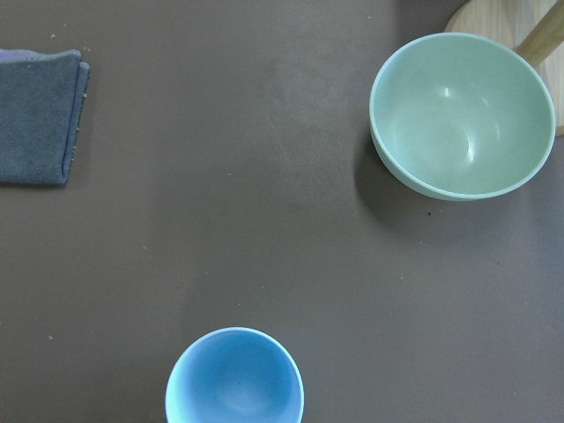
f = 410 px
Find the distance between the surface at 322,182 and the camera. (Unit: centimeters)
34.6 centimeters

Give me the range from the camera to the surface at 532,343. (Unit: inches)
12.2 inches

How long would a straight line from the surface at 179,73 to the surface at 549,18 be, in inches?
12.1 inches

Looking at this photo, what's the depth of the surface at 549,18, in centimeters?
31.3 centimeters

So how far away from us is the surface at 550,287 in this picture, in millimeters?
321 millimeters

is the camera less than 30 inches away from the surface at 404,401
Yes

